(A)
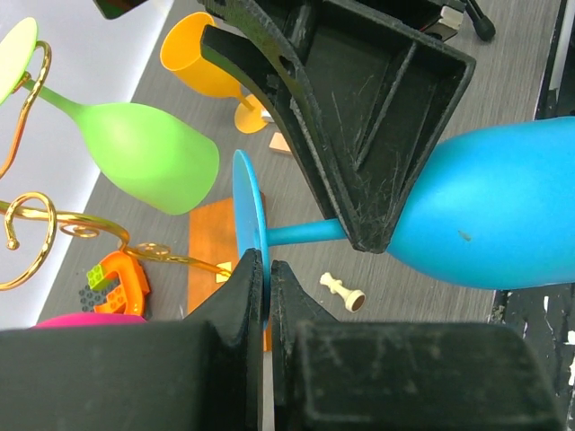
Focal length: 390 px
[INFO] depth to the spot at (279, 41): 0.126 m
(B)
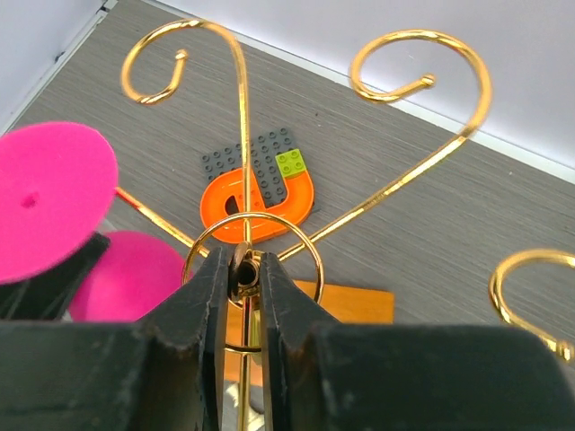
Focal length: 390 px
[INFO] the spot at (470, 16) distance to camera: 0.404 m
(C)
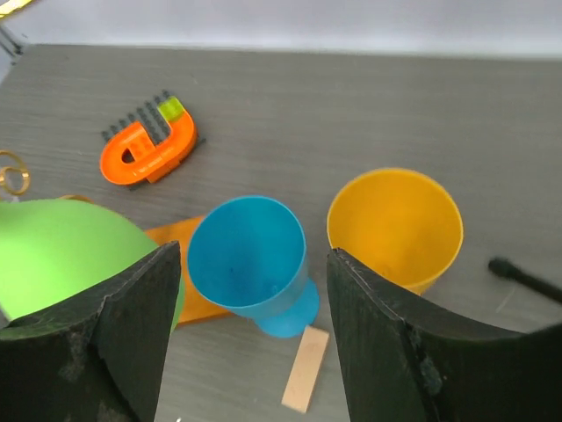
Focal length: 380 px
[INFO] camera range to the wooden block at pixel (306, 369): 0.363 m
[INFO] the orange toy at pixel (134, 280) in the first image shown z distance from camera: 0.579 m
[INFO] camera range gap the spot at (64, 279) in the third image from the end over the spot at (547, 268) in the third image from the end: 0.541 m
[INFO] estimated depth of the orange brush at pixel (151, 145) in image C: 0.512 m
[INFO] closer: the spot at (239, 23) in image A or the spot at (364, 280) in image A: The spot at (239, 23) in image A
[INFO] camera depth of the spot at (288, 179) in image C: 0.479 m
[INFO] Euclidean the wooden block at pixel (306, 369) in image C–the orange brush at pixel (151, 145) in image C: 0.349 m
